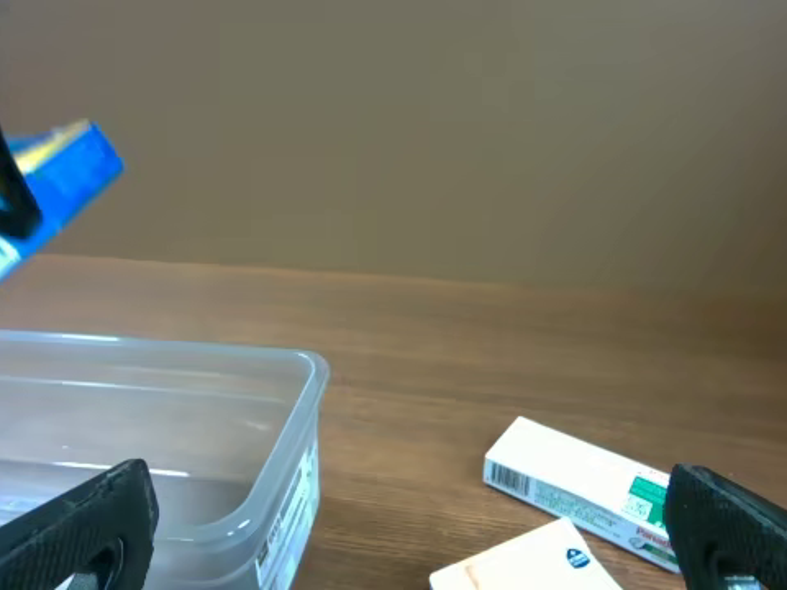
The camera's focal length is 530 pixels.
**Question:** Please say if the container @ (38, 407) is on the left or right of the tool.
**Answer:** Left, judging by the image.

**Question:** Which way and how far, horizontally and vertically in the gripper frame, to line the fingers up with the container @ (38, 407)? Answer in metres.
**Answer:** The gripper should go 0.244 m to the left and 0.131 m down.

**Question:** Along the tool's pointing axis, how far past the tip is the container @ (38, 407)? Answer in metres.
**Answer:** The container @ (38, 407) is 0.197 m ahead.

